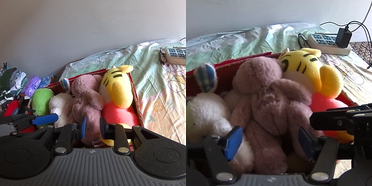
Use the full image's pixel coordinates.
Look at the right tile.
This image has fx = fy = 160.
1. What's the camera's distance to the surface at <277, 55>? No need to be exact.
~27cm
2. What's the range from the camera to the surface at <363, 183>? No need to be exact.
~5cm
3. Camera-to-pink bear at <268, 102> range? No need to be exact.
~18cm
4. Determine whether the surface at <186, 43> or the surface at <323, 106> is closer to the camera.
the surface at <323, 106>
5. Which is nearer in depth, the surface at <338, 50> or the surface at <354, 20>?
the surface at <338, 50>
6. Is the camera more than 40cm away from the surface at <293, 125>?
nope
